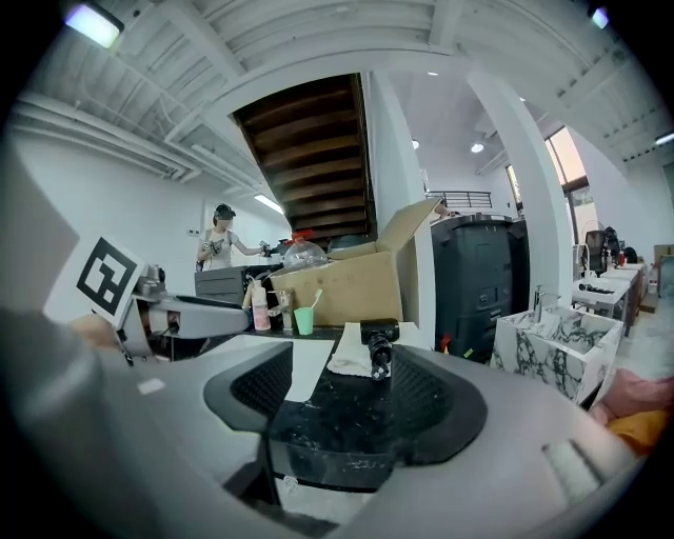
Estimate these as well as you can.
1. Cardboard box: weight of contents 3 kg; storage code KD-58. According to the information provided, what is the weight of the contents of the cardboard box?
The contents of the cardboard box weigh 3 kg.
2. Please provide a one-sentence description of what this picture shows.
A wide-angle view past a gripper shows a dark work surface with bottles, a cup, a white cloth and an open cardboard box, with a person standing in the background of a white-walled room.
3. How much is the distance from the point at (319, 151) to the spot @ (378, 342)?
6.3 feet
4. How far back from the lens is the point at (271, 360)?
0.2 feet
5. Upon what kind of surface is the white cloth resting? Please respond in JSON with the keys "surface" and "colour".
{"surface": "tabletop", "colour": "black"}
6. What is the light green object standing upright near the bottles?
It is a light green cup with a toothbrush in it.
